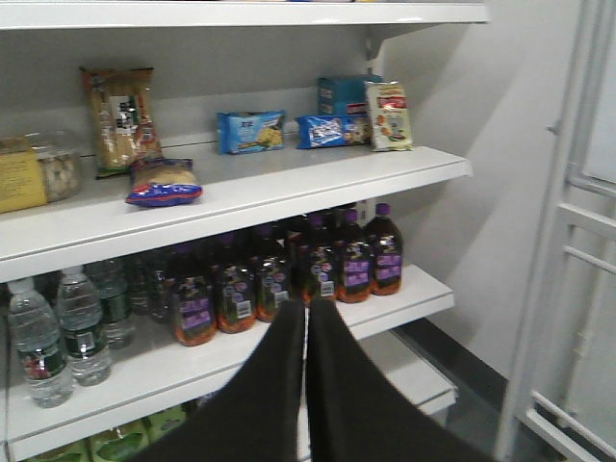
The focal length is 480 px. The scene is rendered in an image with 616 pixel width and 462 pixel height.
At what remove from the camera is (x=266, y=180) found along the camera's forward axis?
87.3 centimetres

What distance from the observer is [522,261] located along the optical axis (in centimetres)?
113.6

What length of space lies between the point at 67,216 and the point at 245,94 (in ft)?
1.617

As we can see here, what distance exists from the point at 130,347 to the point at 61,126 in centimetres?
44.2

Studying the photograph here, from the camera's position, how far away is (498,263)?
1.199m

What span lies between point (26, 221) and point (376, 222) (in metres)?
0.647

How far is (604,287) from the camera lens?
970 mm

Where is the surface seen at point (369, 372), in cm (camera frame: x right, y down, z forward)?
(1.1, 2.7, 8.3)

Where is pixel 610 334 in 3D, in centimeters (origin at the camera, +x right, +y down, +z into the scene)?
(62.4, 24.2, 98.2)

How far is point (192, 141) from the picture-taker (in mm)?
1049

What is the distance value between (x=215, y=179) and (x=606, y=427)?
99.7 centimetres

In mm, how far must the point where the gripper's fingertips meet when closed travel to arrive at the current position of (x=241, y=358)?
801

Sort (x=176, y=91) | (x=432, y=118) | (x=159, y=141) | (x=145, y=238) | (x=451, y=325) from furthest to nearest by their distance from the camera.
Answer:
(x=451, y=325) → (x=432, y=118) → (x=176, y=91) → (x=159, y=141) → (x=145, y=238)

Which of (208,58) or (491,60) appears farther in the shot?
(491,60)

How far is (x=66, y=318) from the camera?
2.447 feet

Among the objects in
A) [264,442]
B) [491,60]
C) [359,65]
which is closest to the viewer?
[264,442]

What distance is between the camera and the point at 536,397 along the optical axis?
0.795m

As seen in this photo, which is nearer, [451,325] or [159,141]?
[159,141]

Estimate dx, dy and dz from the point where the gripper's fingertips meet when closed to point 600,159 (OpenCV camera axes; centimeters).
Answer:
(36.7, -10.2, 47.9)

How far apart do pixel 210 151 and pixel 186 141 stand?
0.180ft

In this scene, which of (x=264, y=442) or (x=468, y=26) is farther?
(x=468, y=26)

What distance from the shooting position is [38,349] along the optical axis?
725 millimetres

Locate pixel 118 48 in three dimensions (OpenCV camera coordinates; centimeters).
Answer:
(-35.8, -32.2, 91.8)

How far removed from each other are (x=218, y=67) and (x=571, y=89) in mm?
688

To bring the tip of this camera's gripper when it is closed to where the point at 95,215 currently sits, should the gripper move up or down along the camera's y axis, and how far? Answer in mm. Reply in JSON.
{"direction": "up", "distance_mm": 32}

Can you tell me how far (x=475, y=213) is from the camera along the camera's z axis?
122.5 cm

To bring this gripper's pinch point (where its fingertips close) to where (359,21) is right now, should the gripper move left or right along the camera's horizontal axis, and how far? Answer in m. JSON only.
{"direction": "right", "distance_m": 0.084}
